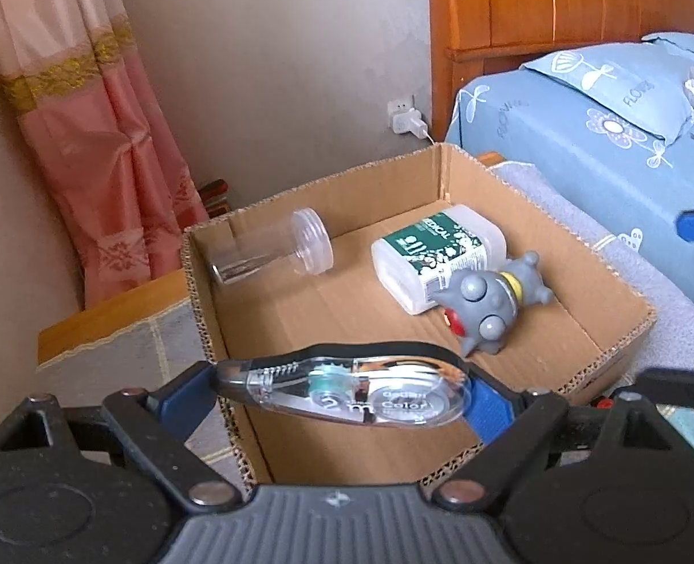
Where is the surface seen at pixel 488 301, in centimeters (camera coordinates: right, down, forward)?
(9.0, 1.3, 26.1)

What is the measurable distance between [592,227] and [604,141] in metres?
0.471

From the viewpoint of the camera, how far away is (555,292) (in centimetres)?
30.4

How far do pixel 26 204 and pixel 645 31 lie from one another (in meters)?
1.854

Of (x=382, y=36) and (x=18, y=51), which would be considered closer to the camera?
(x=18, y=51)

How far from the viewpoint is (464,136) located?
0.986m

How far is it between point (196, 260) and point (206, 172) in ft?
2.577

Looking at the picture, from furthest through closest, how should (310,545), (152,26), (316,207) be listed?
(152,26) → (316,207) → (310,545)

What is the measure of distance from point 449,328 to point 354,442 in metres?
0.098

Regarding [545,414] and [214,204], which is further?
[214,204]

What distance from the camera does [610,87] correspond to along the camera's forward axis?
76.6cm

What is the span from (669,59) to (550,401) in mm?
1410

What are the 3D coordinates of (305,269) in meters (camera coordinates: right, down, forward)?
(-0.034, -0.010, 0.354)

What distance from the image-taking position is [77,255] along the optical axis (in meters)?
0.681

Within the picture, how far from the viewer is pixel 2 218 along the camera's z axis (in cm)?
41.9

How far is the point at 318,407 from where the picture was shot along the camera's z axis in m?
0.125

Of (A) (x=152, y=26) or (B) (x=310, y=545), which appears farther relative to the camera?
(A) (x=152, y=26)

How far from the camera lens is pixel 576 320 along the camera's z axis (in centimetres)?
28.8

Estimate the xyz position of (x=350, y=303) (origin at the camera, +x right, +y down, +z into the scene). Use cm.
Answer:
(0.3, 1.6, 32.9)

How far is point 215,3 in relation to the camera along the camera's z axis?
756mm

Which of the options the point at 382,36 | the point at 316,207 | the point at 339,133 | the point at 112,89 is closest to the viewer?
the point at 316,207

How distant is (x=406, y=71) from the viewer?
1069 millimetres

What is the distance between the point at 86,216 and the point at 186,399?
0.666 metres
